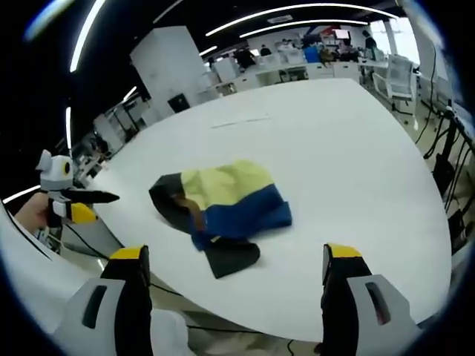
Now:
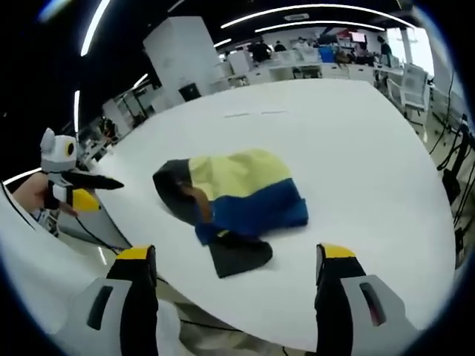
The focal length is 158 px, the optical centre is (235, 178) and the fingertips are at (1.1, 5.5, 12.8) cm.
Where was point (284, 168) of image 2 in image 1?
[267, 176]
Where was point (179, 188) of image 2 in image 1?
[174, 200]
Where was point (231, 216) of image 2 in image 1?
[222, 223]
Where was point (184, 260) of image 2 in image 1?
[183, 266]
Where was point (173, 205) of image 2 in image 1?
[169, 216]
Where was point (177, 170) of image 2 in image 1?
[170, 184]
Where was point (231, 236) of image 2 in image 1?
[223, 240]
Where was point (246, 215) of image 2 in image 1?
[234, 221]
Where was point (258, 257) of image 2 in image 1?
[248, 257]
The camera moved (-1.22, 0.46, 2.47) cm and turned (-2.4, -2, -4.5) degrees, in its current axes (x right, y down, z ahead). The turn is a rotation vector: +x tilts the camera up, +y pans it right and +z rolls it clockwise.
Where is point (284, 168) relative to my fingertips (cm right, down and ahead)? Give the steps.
Match in image 1: (267, 176)
Lens distortion: too large to triangulate
Estimated depth ≈ 22.5 cm
Right of the camera ≈ 7.3 cm
Down from the camera ≈ -1.4 cm
Offset = (right, down, depth) - fingertips = (7.3, -1.4, 22.5) - (1.1, 5.5, 12.8) = (6.2, -6.9, 9.7) cm
Between the fingers? no
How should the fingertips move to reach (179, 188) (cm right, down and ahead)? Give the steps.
Match in image 1: (174, 200)
Lens distortion: small
Corrected for the turn = (174, 200) rotated by (2.4, 2, 4.5) degrees = (179, 189)
Shift in y = 189 - 188 = 1 px, too small to triangulate
Estimated depth ≈ 31.2 cm
Right of the camera ≈ -11.4 cm
Down from the camera ≈ 2.0 cm
Offset = (right, down, depth) - fingertips = (-11.4, 2.0, 31.2) - (1.1, 5.5, 12.8) = (-12.5, -3.5, 18.4) cm
Between the fingers? no
